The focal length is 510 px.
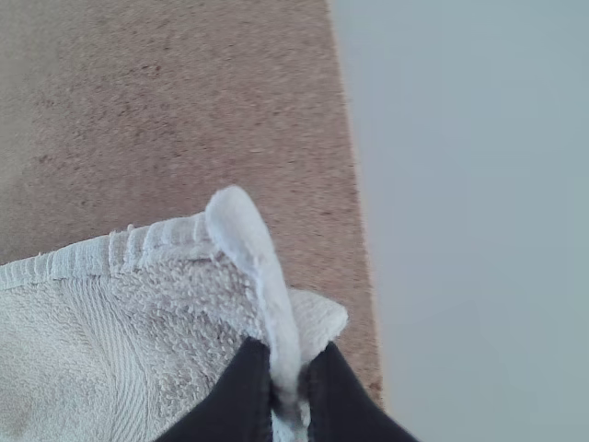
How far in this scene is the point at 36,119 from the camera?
0.189 m

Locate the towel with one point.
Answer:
(138,331)

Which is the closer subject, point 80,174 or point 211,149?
point 211,149

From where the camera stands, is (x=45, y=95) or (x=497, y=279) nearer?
(x=497, y=279)

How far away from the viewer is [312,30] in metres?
0.142

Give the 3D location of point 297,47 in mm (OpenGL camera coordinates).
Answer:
(-1, 56, -144)

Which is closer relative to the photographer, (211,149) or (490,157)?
(490,157)

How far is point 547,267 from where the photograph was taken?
0.124 meters

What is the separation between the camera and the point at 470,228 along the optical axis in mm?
131

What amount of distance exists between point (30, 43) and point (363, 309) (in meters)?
0.190

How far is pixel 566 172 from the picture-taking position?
4.73 inches

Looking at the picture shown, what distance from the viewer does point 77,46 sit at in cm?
17.8

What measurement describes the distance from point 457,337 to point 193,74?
0.382 feet

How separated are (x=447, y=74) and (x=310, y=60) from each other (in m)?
0.041

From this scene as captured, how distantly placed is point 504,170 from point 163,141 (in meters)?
0.109

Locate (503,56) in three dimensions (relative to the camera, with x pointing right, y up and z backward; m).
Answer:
(0.058, 0.050, -0.127)

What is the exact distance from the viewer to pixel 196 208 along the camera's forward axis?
0.526ft

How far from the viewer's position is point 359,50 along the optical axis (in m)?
0.140
